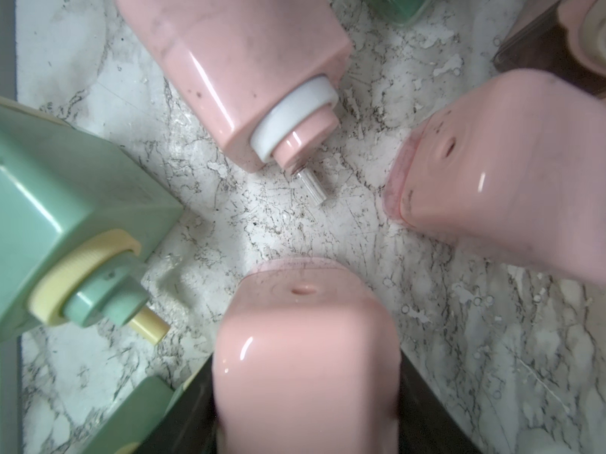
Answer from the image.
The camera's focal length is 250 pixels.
What is the Euclidean distance between the spot at pixel x=530, y=428 and the spot at pixel x=288, y=107? (in millimeters) No need to be exact. Reply in plain English.
=> Approximately 242 mm.
What is the Euclidean distance between the pink sharpener @ x=304, y=346 and the spot at pixel x=364, y=169? (in millimeters) No need to be exact. Reply in plain English.
=> Approximately 117 mm.
What is the Euclidean distance between the spot at pixel x=38, y=259 and the spot at pixel x=452, y=335? (in millimeters) No need to be exact. Reply in plain English.
=> Approximately 204 mm.
What is the Euclidean distance between the spot at pixel x=244, y=355 and the spot at pixel x=174, y=27? (in millimeters) No need to be exact. Reply in plain English.
=> Approximately 88 mm.
Depth to the pink sharpener @ x=304, y=346, please. (in millimeters) No need to be exact. Reply in plain English.
=> Around 66 mm.
